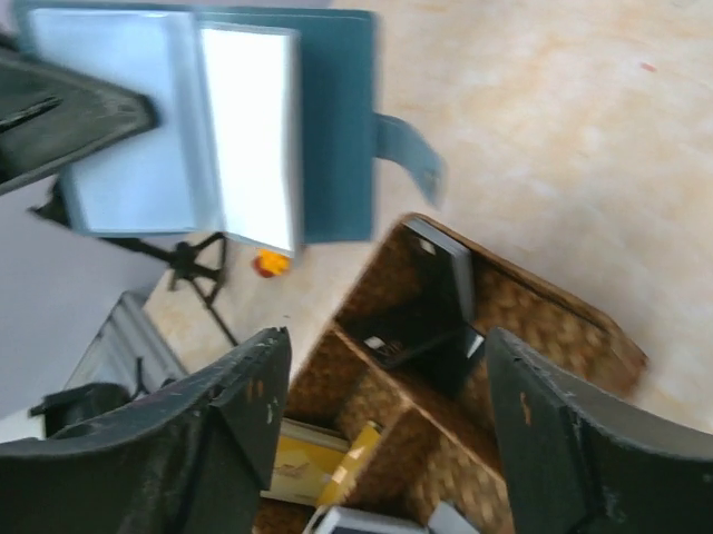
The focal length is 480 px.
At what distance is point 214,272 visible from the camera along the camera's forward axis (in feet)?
1.957

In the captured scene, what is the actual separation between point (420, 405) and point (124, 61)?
24.2 centimetres

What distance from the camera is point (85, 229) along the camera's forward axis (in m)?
0.236

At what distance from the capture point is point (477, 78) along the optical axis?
475 millimetres

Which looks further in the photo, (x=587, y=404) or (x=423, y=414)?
(x=423, y=414)

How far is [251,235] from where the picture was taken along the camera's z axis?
0.731 ft

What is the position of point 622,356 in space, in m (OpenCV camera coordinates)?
(0.151, 0.051, 0.260)

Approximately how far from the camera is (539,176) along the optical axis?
39.7 cm

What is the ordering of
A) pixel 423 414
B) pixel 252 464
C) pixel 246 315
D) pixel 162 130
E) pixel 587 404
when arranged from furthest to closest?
pixel 246 315 → pixel 423 414 → pixel 162 130 → pixel 252 464 → pixel 587 404

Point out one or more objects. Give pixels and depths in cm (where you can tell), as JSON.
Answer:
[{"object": "short strap", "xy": [409, 151], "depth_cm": 20.4}, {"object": "white-grey credit cards", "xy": [353, 522]}]

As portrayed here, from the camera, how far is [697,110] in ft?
1.100

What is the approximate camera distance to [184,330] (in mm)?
625

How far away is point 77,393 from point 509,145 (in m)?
0.445

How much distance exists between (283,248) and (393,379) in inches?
5.96

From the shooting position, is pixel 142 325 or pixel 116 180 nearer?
pixel 116 180

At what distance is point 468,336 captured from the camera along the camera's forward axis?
0.381 meters

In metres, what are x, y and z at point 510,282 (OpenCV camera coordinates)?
(0.124, 0.012, 0.378)

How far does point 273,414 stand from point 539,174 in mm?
342
